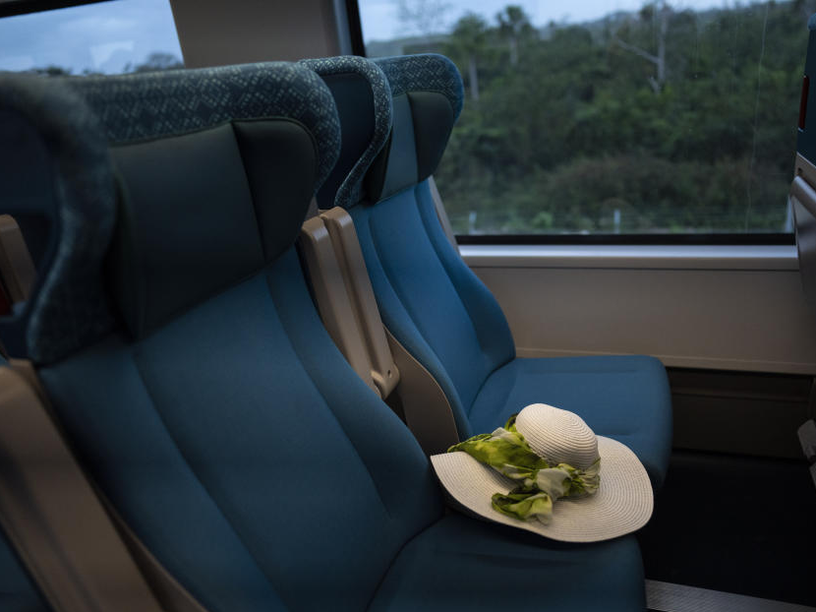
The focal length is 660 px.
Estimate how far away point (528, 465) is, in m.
1.11
